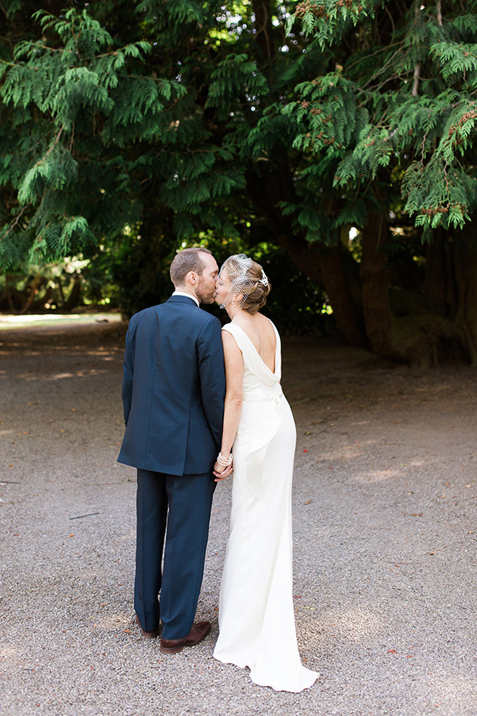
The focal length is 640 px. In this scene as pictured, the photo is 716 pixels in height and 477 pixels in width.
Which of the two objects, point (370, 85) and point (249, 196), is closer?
point (370, 85)

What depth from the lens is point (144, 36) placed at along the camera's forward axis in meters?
6.92

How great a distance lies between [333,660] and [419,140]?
4.09 meters

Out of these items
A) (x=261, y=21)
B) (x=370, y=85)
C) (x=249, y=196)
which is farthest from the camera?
(x=249, y=196)

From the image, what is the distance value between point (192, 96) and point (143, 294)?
9869mm

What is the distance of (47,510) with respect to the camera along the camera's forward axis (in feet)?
17.2

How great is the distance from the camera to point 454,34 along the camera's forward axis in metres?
5.61

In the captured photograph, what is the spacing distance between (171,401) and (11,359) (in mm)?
11390

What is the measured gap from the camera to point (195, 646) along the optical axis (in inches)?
127

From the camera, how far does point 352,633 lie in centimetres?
332

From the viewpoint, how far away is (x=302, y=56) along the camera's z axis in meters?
6.17

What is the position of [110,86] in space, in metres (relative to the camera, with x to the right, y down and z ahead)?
(-1.17, -2.47, 5.80)

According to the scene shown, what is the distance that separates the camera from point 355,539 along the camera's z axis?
4539 mm

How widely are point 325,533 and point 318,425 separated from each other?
317 centimetres

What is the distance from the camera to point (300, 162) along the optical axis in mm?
8711

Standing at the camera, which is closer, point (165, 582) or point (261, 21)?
point (165, 582)

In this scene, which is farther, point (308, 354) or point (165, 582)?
point (308, 354)

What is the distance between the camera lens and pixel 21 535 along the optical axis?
472 cm

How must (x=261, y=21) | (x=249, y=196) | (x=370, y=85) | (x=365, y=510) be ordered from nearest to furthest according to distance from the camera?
(x=365, y=510)
(x=370, y=85)
(x=261, y=21)
(x=249, y=196)

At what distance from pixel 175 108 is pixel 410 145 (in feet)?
7.81

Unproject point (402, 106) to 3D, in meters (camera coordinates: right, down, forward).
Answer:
(1.37, -2.10, 5.32)

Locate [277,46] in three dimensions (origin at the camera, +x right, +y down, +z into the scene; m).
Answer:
(0.49, -3.92, 8.02)

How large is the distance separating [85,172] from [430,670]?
18.0 ft
